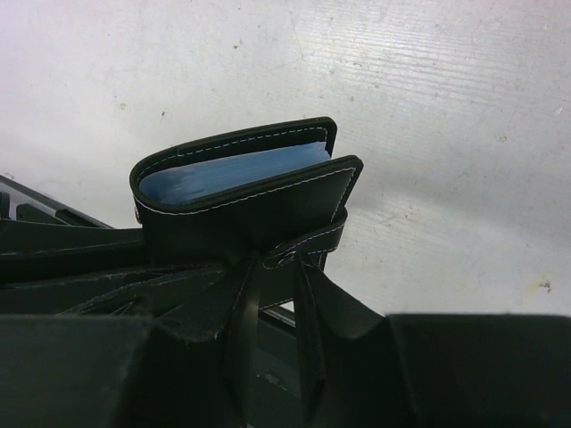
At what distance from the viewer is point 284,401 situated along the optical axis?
1.168 feet

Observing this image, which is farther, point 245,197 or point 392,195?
point 392,195

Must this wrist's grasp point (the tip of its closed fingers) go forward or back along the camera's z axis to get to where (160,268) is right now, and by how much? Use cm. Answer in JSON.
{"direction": "back", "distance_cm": 2.0}

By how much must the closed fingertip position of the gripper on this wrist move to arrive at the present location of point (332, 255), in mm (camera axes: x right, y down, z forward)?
(44, 17, 149)

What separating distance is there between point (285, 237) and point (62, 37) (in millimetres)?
375

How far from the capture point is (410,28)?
0.772ft

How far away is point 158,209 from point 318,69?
20.8 cm

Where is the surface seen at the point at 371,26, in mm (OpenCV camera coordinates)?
(62, -131, 245)

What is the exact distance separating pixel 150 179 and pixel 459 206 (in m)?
0.219

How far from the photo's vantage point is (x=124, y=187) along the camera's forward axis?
14.91 inches

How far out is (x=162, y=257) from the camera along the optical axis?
0.418 feet

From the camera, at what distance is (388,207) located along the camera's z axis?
10.61 inches

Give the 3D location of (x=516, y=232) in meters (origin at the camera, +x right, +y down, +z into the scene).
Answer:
(0.159, 0.013, 0.238)

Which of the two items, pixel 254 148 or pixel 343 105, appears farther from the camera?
pixel 343 105

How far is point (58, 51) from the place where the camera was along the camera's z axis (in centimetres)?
37.0

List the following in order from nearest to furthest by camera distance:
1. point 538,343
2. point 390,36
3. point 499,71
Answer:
point 538,343 → point 499,71 → point 390,36

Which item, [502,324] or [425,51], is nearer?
[502,324]

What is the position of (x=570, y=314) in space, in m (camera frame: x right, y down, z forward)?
(0.195, 0.069, 0.237)

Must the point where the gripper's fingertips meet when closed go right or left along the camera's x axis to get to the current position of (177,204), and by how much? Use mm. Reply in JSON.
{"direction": "left", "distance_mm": 29}

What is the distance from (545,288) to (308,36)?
24.7 centimetres

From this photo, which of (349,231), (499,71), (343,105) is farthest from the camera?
(349,231)

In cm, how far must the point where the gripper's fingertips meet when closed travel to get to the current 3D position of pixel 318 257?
2.5

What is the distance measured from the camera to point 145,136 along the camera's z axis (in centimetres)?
35.0

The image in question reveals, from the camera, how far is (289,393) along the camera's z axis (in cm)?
35.1

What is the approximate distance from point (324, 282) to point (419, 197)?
0.180 metres

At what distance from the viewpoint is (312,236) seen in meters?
0.145

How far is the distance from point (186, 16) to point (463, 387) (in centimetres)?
34.3
